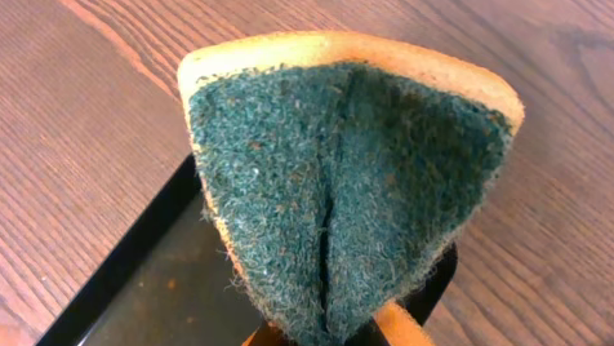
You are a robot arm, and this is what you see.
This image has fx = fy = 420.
(1) Give the depth of pixel (83, 231) relative to the camera. A rough figure will do.
Solution: The distance between the lens and pixel (83, 231) is 318 mm.
(2) What's the camera's distance to the folded green-and-orange sponge seen at (343, 203)? A rough figure will do.
Solution: The distance from the camera to the folded green-and-orange sponge seen at (343, 203) is 69 mm.
(3) Tell me if pixel (155, 291) is nearer to the camera than 200 mm. Write 1 for yes and 0 for no.
Solution: 0
(4) Less than 200 mm from the camera: is that where pixel (432, 198) is? Write 1 for yes and 0 for no.
Solution: 1
(5) If I'm looking through this camera, how far away is pixel (552, 149)? A rough figure will do.
Solution: Relative to the camera, pixel (552, 149) sits at a depth of 324 mm.
(6) how far away is pixel (50, 92) from the camera in this shot
A rough figure will do.
Solution: Pixel (50, 92) has a depth from the camera of 349 mm.
(7) distance from camera to pixel (557, 98)? A rough figure will do.
Solution: The distance between the lens and pixel (557, 98) is 335 mm.
